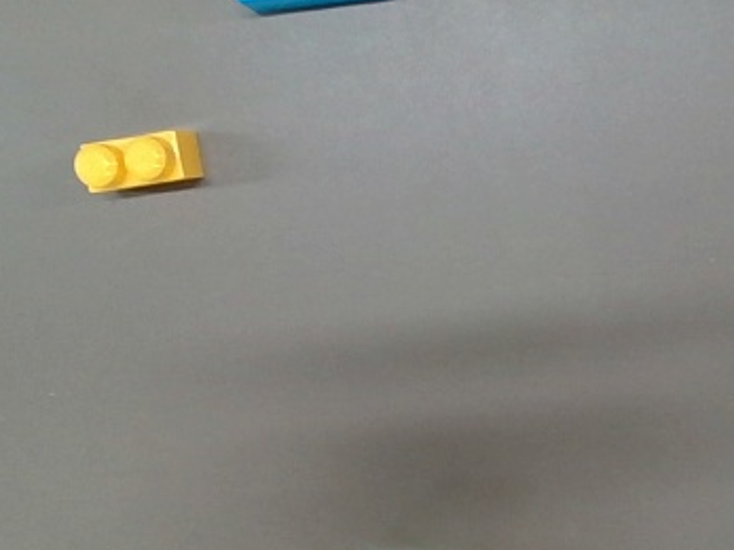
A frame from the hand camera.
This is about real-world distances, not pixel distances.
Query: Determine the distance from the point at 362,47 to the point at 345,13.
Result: 0.024 m
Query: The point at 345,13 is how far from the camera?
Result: 0.536 m
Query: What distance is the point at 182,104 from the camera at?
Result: 0.561 m
